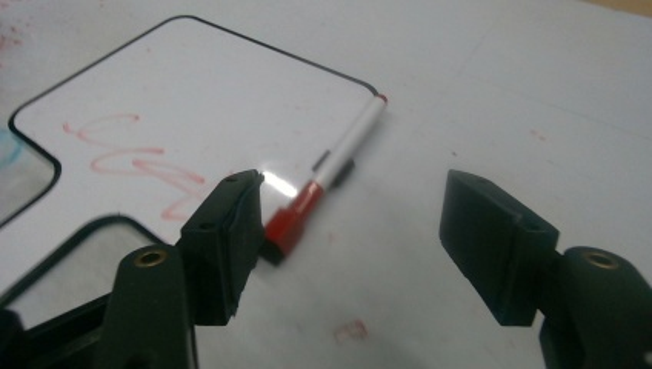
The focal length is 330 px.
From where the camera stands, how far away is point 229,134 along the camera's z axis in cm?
20.6

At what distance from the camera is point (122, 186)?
185 millimetres

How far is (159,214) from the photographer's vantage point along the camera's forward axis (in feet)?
0.573

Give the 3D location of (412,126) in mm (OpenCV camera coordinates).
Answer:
(56, -37, 210)

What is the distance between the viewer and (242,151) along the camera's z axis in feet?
0.649

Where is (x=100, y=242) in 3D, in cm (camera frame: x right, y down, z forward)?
(-11.4, 2.9, 16.9)

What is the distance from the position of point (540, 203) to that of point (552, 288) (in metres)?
0.128

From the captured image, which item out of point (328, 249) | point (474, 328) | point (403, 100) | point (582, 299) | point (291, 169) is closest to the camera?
point (582, 299)

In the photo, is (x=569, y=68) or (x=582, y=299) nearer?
(x=582, y=299)

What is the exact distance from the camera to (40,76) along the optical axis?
0.820ft

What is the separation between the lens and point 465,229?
92mm

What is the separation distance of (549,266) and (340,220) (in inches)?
4.30

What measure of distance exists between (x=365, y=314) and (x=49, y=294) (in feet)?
0.479

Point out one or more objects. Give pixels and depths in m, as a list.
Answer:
- red cap (292, 220): 0.169 m

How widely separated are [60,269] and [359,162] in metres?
0.161

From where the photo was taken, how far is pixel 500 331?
14.0 centimetres

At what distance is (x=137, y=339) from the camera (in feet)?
0.168

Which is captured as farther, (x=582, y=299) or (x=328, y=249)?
(x=328, y=249)
